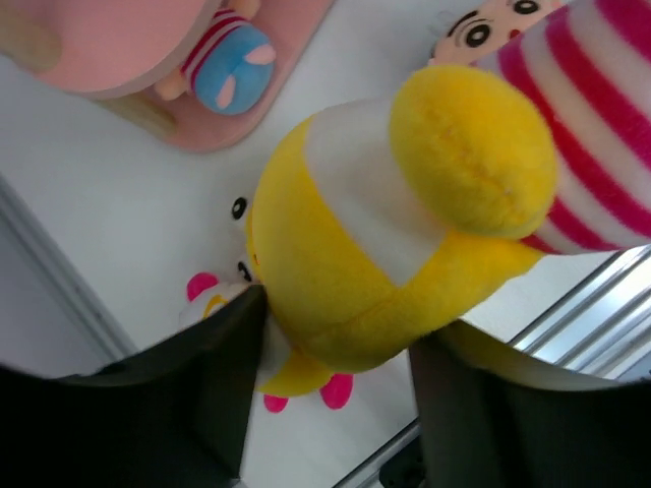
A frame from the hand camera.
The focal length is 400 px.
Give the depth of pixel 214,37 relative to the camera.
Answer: About 358 mm from the camera.
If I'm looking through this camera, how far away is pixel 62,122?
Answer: It's roughly 489 mm from the lens.
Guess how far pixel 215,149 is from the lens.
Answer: Depth: 449 mm.
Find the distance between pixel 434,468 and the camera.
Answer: Depth: 101 mm.
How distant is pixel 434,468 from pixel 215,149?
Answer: 416 mm
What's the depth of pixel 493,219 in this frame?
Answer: It's about 79 mm away.
